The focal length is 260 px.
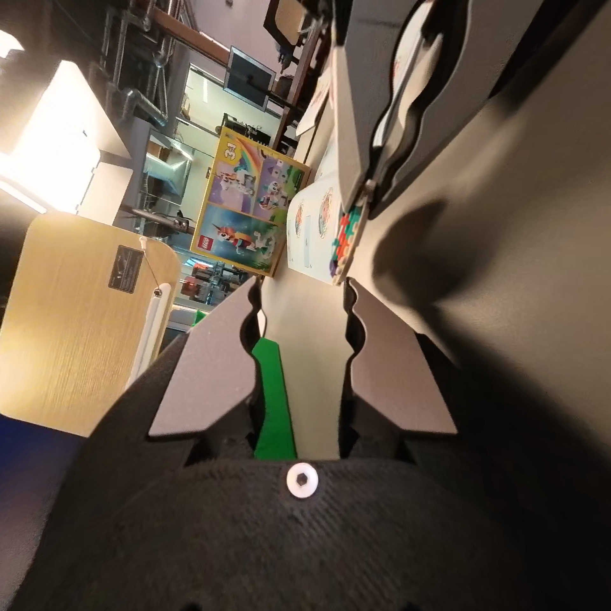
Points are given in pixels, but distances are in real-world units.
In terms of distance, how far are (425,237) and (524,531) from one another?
0.121 meters

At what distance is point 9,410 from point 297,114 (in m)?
2.483

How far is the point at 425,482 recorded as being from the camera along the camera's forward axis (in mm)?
50

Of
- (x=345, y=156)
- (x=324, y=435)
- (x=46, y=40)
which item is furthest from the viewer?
(x=46, y=40)

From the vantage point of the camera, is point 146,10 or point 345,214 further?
point 146,10

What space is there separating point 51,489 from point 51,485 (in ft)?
0.054

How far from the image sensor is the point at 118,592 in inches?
1.48

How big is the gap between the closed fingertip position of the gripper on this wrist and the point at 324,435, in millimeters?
105

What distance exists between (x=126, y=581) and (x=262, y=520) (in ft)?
0.069

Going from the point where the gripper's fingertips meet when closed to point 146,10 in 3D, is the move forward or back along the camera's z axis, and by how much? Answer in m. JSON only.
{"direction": "forward", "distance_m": 3.374}

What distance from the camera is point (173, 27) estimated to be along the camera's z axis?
145.57 inches

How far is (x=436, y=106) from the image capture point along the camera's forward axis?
0.331 ft

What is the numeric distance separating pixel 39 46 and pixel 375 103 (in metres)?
4.533

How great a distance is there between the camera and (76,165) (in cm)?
56.1

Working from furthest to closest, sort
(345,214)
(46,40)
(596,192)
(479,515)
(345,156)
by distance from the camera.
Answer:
(46,40) → (345,214) → (345,156) → (596,192) → (479,515)

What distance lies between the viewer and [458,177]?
0.127 metres

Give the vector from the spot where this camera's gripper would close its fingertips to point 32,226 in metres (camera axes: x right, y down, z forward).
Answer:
(-0.420, -0.106, 0.242)

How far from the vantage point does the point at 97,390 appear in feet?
1.355

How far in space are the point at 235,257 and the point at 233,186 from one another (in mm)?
109

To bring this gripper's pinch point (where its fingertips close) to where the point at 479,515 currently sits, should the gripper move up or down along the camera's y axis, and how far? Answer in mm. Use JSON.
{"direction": "down", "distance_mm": 53}

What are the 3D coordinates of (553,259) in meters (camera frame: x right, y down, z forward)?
(0.079, -0.015, 0.082)

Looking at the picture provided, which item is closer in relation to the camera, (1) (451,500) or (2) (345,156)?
(1) (451,500)

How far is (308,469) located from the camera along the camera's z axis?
0.052 m

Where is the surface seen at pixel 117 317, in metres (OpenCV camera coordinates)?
(-0.300, 0.019, 0.409)

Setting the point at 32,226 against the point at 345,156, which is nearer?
the point at 345,156

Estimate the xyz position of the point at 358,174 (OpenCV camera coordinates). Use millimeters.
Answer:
(24, -60, 117)

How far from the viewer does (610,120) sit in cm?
7.8
